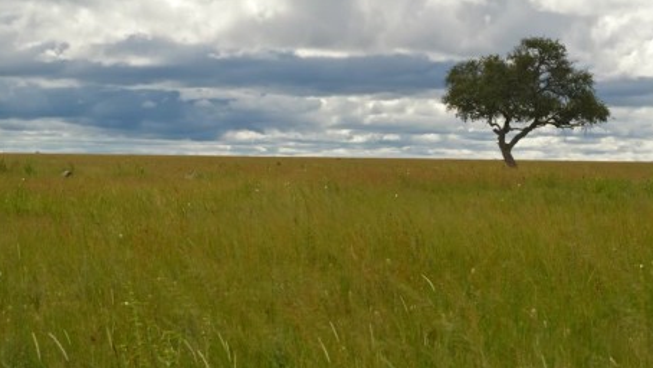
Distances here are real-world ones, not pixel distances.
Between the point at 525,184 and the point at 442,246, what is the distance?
10.1 meters

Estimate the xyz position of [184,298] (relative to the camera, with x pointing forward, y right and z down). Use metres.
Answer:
(5.19, -1.00, 0.81)

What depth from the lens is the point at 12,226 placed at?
9.33 meters

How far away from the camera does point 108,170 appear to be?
2399cm

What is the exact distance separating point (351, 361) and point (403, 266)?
2.49 meters

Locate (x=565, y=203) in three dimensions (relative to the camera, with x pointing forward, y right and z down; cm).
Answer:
(1209, 400, 32)

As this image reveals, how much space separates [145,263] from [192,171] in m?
18.3

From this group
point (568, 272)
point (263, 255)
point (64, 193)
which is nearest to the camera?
point (568, 272)

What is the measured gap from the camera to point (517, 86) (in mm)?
42285

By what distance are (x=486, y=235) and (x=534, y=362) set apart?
3839 mm

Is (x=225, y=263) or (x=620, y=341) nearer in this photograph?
(x=620, y=341)

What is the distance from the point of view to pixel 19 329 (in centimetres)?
497

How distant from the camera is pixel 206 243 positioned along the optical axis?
7.64 meters

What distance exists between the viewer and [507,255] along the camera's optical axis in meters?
6.87

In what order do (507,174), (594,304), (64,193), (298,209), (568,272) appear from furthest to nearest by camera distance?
1. (507,174)
2. (64,193)
3. (298,209)
4. (568,272)
5. (594,304)

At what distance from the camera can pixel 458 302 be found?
493cm

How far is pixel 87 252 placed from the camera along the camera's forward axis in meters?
7.31

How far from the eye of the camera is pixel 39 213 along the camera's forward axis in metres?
11.0

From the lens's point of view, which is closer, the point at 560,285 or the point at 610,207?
the point at 560,285

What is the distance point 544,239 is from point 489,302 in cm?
238

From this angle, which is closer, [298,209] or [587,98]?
[298,209]

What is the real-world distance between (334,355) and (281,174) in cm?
1757

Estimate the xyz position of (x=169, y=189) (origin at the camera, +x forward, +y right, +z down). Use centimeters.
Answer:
(1446, -308, 10)
